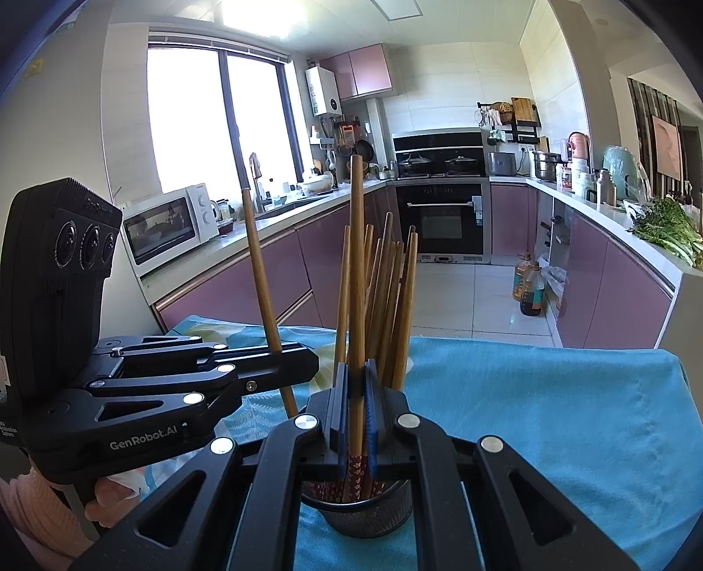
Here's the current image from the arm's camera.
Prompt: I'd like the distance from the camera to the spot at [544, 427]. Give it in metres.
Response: about 0.194 m

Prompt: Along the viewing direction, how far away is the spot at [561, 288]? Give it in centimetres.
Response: about 112.5 cm

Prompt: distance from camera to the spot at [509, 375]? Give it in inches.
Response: about 10.2 in

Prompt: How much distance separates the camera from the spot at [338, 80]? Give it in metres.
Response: about 2.008 m

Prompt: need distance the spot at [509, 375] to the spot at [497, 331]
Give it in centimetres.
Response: about 134.2 cm

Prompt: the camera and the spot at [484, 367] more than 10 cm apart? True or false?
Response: true

